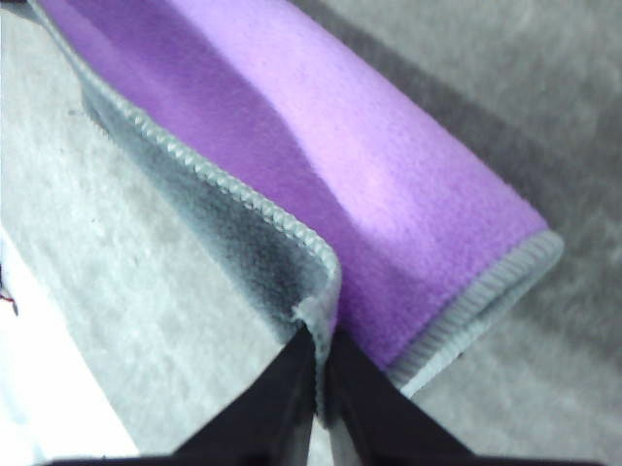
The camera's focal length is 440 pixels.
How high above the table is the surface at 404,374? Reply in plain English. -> Its height is 1.4 inches.
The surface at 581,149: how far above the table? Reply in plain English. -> Its height is 0.0 inches.
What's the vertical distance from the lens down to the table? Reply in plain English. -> The camera is at 5.1 inches.
